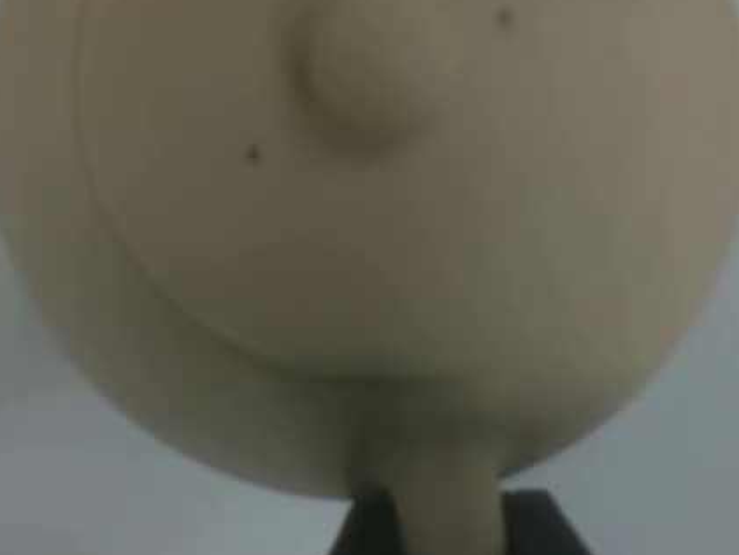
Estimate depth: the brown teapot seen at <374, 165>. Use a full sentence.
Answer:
Along the camera's viewing axis, the brown teapot seen at <374, 165> is 11.0 cm out.
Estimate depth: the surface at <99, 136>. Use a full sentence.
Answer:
Along the camera's viewing axis, the surface at <99, 136> is 11.1 cm out.
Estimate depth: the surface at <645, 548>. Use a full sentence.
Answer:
Along the camera's viewing axis, the surface at <645, 548> is 41.0 cm out.
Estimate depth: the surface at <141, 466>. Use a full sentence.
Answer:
Along the camera's viewing axis, the surface at <141, 466> is 24.0 cm out.
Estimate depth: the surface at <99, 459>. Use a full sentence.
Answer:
Along the camera's viewing axis, the surface at <99, 459> is 22.8 cm out.
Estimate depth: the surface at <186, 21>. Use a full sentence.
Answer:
Along the camera's viewing axis, the surface at <186, 21> is 10.9 cm out.
